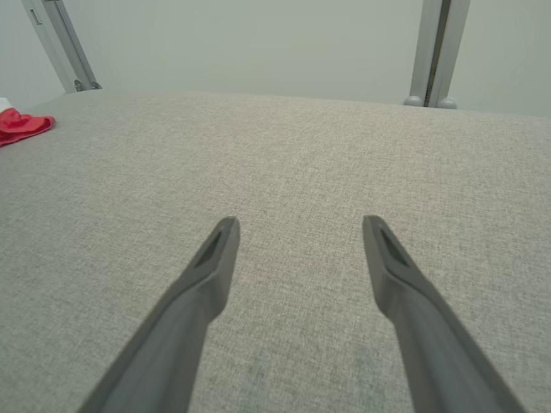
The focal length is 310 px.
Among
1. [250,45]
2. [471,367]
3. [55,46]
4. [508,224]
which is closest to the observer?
[471,367]

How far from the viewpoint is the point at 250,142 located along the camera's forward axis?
0.296 m

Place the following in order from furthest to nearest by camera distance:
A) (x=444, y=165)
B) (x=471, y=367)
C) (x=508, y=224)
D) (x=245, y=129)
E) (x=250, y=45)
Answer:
(x=250, y=45) → (x=245, y=129) → (x=444, y=165) → (x=508, y=224) → (x=471, y=367)

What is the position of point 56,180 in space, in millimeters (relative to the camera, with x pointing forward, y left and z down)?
(288, 199, -24)

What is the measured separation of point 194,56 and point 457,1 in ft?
2.048

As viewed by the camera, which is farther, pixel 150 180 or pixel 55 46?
pixel 55 46

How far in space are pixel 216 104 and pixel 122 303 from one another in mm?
283

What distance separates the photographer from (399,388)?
13.0cm

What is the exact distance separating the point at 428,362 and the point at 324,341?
0.295ft

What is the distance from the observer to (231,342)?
0.509ft

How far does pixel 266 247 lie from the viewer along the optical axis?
19.4cm

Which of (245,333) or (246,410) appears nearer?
(246,410)

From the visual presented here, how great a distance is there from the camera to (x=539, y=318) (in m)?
0.141

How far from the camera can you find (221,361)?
5.88 inches

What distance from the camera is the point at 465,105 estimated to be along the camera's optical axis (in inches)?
25.23

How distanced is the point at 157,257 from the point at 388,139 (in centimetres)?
21.6

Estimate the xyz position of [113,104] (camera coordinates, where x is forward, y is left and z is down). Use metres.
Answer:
(0.438, 0.225, -0.142)

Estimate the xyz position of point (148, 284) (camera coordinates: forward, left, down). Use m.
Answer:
(0.187, 0.074, 0.046)

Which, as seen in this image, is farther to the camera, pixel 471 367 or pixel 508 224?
pixel 508 224

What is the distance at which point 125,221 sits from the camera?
0.230 metres

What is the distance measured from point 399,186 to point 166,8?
0.825 meters

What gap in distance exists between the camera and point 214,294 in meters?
0.083

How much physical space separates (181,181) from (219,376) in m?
0.159
